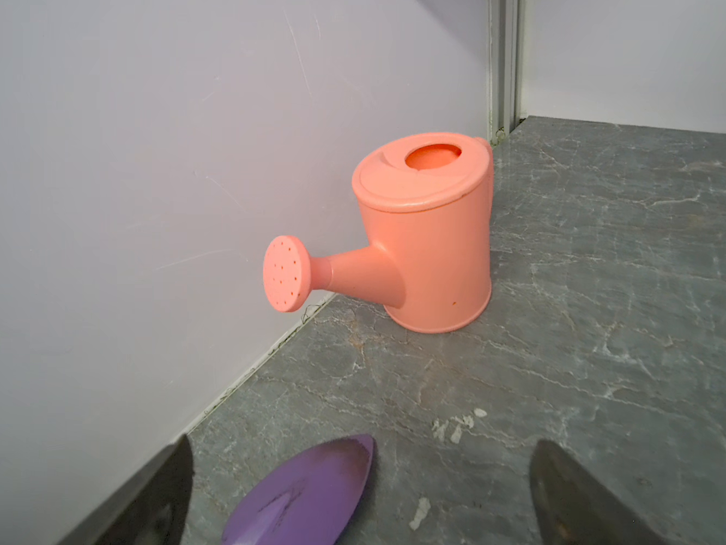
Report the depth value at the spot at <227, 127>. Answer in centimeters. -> 26.9 centimeters
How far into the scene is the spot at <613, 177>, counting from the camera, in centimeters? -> 39.2 centimeters
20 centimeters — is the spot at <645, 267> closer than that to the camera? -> no
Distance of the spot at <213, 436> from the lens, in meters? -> 0.285 meters
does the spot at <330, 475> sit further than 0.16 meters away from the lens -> yes
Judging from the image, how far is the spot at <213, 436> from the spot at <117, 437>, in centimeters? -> 7.1 centimeters
